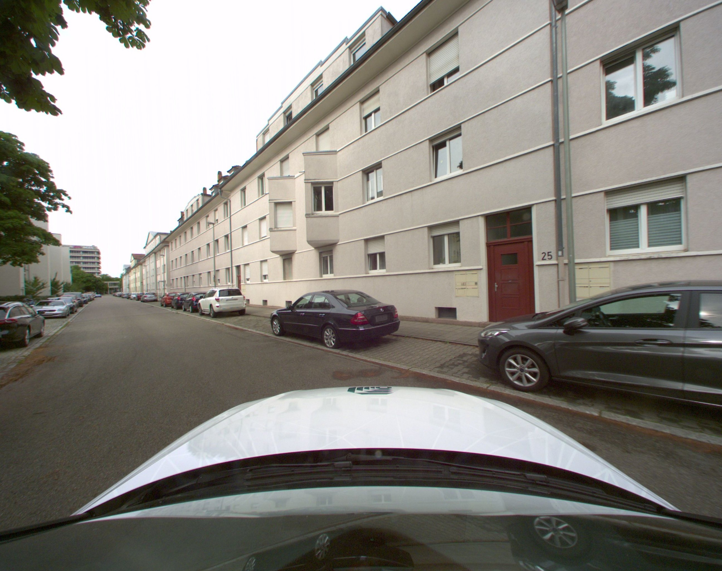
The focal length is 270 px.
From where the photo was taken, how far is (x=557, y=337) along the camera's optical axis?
354 centimetres

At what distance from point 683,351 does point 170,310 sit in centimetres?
2844

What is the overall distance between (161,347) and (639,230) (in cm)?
1243

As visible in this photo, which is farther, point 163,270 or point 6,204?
point 163,270

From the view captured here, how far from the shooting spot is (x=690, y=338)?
274 centimetres

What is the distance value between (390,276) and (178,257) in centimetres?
4069

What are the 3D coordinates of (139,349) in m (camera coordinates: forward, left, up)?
(7.59, 6.38, -1.83)

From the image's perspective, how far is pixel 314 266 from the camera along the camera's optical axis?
47.8 feet

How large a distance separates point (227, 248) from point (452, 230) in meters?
21.8

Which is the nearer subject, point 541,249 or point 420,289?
point 541,249

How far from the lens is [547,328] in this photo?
3635 mm

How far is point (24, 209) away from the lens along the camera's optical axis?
23333mm

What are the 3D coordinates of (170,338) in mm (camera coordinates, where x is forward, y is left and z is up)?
(9187, 6657, -1813)

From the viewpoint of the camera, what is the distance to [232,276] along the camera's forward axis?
23697 mm

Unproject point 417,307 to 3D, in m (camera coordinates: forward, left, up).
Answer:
(9.91, -1.90, -0.87)

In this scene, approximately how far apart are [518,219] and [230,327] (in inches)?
480

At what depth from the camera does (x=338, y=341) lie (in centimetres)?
673

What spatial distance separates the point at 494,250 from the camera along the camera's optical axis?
8134 mm

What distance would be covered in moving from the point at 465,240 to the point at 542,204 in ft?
7.25

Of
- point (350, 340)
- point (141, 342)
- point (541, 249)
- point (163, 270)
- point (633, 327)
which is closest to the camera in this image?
point (633, 327)

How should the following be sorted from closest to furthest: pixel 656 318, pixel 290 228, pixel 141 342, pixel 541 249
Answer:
pixel 656 318, pixel 541 249, pixel 141 342, pixel 290 228

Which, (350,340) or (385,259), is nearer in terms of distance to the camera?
(350,340)

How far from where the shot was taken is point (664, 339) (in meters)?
2.86
